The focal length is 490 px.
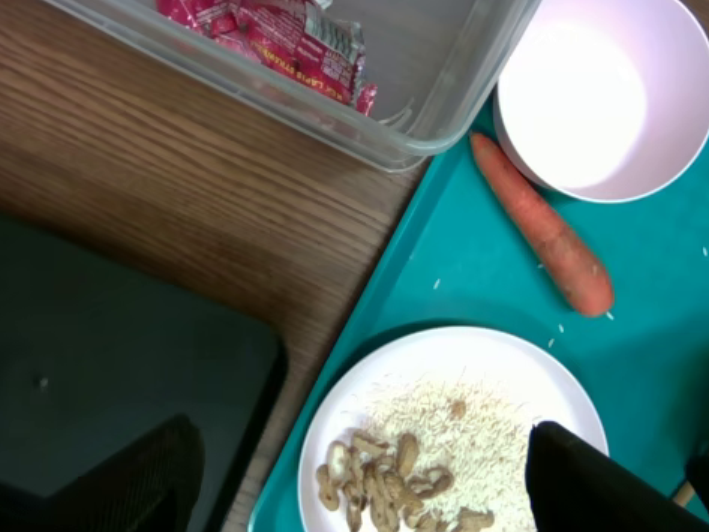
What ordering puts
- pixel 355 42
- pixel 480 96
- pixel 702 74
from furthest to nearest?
pixel 702 74
pixel 355 42
pixel 480 96

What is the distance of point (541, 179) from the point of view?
0.844 feet

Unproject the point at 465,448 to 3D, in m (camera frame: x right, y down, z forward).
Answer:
(0.067, 0.110, 0.289)

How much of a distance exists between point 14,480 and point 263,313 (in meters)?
0.177

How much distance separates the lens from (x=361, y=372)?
285 millimetres

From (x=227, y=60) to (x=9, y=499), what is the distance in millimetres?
287

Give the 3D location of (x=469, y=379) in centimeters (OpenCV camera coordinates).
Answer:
(7.0, 6.9, 29.2)

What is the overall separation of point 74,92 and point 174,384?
0.597ft

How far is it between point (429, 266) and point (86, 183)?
0.210 metres

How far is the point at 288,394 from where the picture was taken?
0.299 metres

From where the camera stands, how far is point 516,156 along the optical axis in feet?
0.862

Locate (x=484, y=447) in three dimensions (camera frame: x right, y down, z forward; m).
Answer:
(0.079, 0.109, 0.290)

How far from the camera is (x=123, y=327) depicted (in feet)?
0.949

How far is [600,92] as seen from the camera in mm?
291

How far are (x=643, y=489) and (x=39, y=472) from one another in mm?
334

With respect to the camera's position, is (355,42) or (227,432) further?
(227,432)

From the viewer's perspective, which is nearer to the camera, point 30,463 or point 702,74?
point 702,74

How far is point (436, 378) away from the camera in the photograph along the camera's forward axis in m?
0.292

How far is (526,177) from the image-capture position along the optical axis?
273 millimetres

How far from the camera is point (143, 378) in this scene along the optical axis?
29.1cm

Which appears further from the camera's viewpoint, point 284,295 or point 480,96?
point 284,295

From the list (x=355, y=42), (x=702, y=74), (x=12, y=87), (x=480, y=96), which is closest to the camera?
(x=480, y=96)

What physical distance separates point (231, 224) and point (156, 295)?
0.200ft
